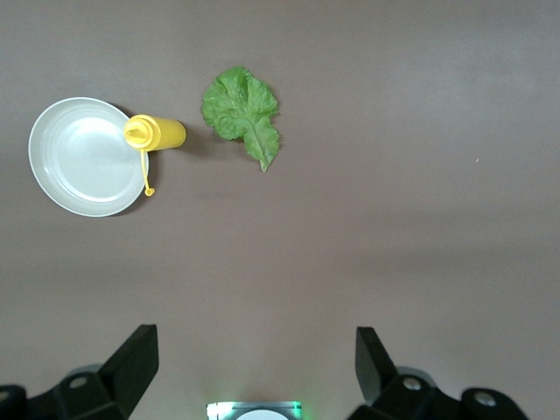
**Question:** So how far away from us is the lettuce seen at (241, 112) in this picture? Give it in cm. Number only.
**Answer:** 56.3

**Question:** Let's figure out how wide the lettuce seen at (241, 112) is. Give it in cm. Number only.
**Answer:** 14.5

